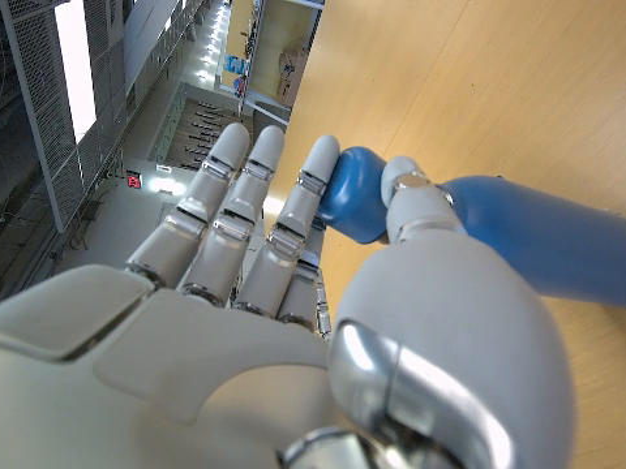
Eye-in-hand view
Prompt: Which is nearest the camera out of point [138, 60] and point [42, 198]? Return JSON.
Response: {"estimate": "point [138, 60]"}

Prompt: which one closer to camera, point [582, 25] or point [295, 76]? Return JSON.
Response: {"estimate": "point [582, 25]"}

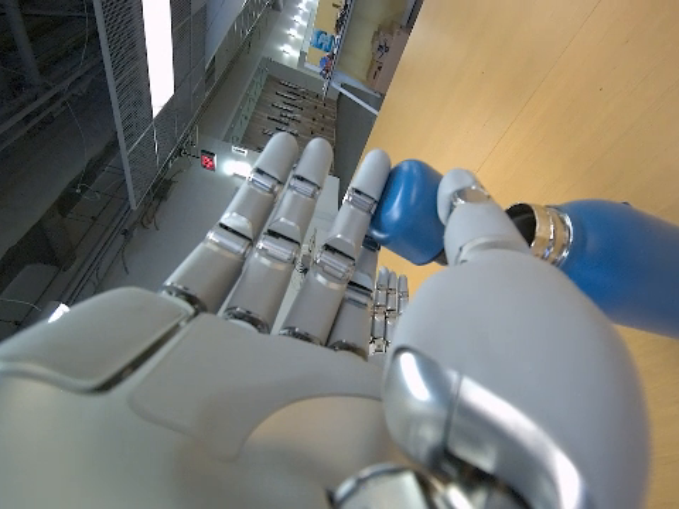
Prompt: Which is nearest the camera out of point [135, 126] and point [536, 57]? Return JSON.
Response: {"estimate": "point [536, 57]"}

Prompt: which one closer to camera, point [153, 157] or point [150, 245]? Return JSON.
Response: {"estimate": "point [153, 157]"}

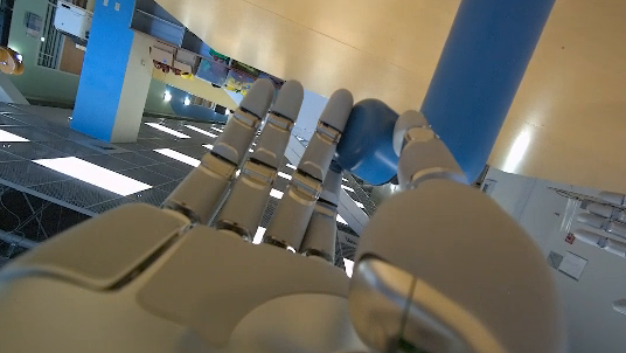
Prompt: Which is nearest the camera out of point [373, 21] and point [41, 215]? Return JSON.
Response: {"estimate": "point [373, 21]"}

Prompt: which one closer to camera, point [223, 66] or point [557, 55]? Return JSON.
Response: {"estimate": "point [557, 55]"}

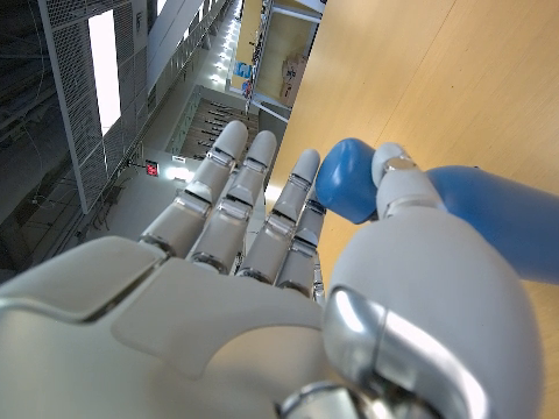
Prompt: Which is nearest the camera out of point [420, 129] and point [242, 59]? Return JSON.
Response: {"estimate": "point [420, 129]"}

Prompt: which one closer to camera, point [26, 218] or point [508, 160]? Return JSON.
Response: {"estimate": "point [508, 160]"}

